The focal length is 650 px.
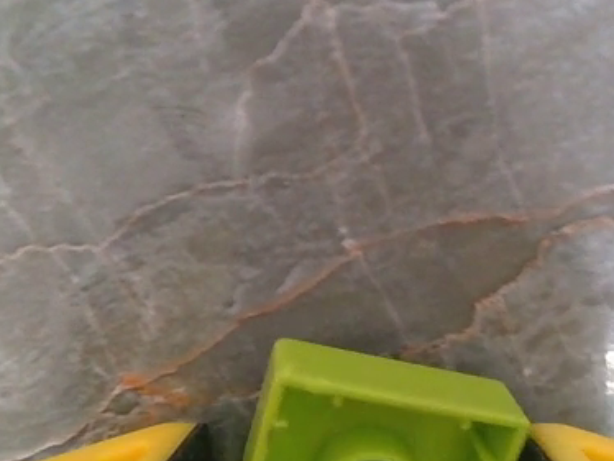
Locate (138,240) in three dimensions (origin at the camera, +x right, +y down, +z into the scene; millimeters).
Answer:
(-22, 1, 87)

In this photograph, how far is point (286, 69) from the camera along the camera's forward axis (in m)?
0.080

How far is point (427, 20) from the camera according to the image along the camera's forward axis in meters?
0.078

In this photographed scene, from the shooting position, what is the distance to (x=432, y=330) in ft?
0.292

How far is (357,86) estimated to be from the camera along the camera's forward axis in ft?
0.264

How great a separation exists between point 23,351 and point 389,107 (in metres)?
0.060

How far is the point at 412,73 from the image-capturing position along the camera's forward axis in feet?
0.261

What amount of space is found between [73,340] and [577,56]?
0.252 ft

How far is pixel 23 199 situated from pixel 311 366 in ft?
0.142

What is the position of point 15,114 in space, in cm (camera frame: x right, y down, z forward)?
(-3.7, -1.5, 8.3)

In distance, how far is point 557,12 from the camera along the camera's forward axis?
7.7 centimetres

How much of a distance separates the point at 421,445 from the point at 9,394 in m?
0.058

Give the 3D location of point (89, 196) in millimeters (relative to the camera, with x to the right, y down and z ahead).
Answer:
(-28, -5, 86)

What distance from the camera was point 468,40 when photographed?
0.256ft

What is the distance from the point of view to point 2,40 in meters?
0.081

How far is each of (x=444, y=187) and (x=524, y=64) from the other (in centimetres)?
1.8

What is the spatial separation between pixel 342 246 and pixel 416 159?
0.050 feet

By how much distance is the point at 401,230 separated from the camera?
0.085m
